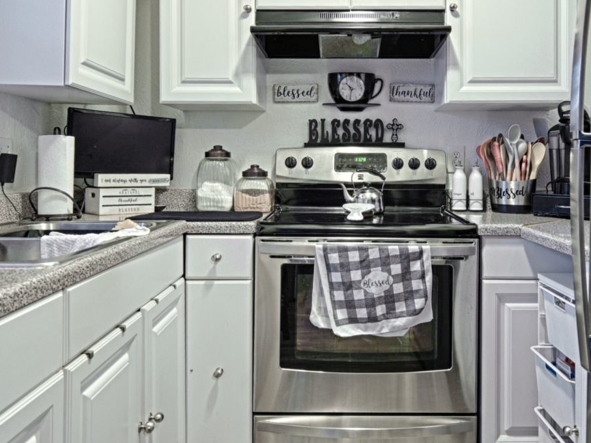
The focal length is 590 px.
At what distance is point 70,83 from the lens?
1.82m

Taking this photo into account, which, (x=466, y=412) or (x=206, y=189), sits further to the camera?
(x=206, y=189)

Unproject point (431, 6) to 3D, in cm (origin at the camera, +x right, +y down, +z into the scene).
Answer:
(50, -78, 209)

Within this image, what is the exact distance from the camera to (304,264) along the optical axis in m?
1.91

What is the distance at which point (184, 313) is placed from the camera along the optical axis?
1950mm

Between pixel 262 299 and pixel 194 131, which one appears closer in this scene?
pixel 262 299

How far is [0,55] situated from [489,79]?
1.60 metres

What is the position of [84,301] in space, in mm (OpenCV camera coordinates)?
(-382, 148, 1134)

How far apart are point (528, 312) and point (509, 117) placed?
97cm

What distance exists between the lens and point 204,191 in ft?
8.00

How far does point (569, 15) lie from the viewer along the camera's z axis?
6.75ft

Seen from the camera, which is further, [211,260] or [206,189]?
[206,189]

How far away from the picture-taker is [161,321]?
1.69 m

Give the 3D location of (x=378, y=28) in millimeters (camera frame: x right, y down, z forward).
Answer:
(293, -670, 2014)

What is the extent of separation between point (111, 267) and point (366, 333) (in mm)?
856

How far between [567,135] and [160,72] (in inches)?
59.7

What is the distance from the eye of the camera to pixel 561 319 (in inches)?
52.6

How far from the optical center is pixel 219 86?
89.2 inches

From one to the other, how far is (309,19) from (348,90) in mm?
425

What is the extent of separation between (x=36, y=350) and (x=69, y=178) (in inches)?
52.4

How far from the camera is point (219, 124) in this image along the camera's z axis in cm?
258
